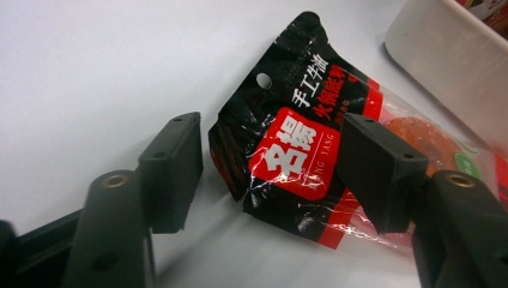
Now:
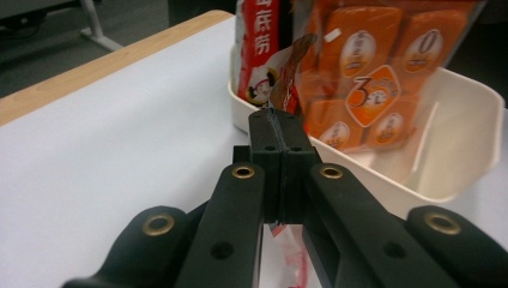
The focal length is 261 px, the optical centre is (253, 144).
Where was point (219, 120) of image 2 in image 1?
[358, 37]
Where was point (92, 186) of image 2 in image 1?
[157, 75]
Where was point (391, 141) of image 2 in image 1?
out of view
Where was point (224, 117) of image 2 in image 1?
[364, 35]
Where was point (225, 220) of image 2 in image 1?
on the gripper
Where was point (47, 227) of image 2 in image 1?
[68, 124]
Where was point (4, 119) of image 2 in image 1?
out of view
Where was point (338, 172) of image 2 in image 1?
on the gripper
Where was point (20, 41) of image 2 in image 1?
out of view
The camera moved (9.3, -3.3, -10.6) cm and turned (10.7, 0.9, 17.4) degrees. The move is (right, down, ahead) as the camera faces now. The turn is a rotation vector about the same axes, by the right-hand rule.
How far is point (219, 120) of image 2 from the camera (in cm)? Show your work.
In image 1: (358, 37)
Lens distortion: small
Corrected for the turn = (358, 37) rotated by (-10.7, -0.9, -17.4) degrees = (320, 67)
Parallax in x = 320 - 219 = 101 px
Pixels from centre = 320 - 253 = 67 px
Depth = (focal length * move right - pixels from centre * move ahead) / parallax = (261 * 9.3 - 67 * (-10.6)) / 101 = (2427.3 - (-710.2)) / 101 = 3137.5 / 101 = 31.1 cm
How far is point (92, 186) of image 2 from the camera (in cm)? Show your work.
In image 1: (157, 75)
Lens distortion: small
Corrected for the turn = (157, 75) rotated by (-10.7, -0.9, -17.4) degrees = (146, 156)
Parallax in x = 146 - 92 = 54 px
Pixels from centre = 146 - 253 = -107 px
Depth = (focal length * move right - pixels from centre * move ahead) / parallax = (261 * 9.3 - (-107) * (-10.6)) / 54 = (2427.3 - 1134.2) / 54 = 1293.1 / 54 = 23.9 cm
